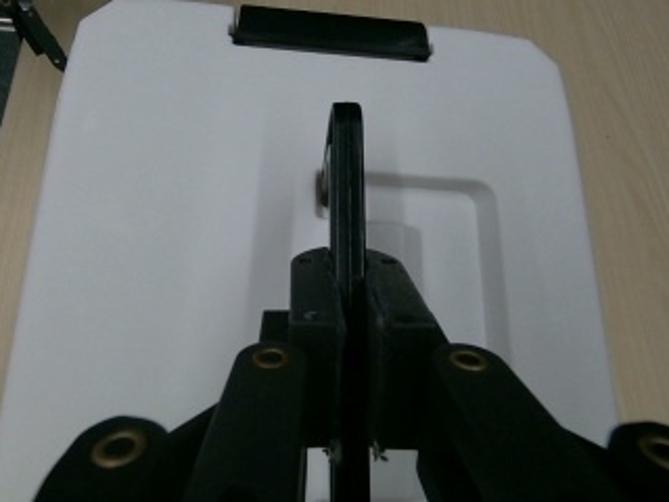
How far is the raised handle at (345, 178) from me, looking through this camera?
I'd say 98 millimetres.
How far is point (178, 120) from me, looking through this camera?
I'd say 130 millimetres.
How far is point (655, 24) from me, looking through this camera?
I'd say 442 millimetres.
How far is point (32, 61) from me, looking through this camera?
I'd say 341 millimetres.
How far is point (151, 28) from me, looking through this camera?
I'd say 141 millimetres.
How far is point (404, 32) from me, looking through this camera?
I'd say 151 millimetres.
